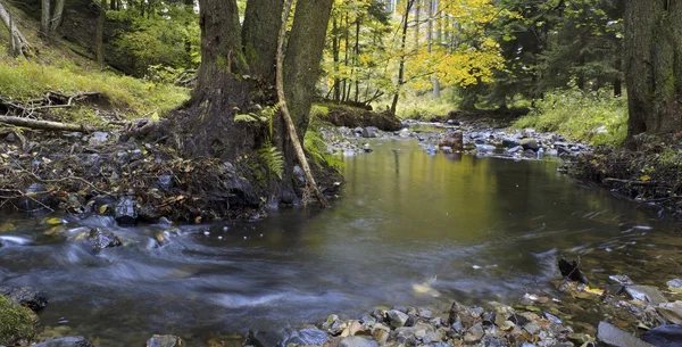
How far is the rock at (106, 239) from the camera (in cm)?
420.3
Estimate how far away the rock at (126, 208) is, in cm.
482.4
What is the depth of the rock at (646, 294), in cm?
338.3
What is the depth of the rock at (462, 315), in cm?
305.5
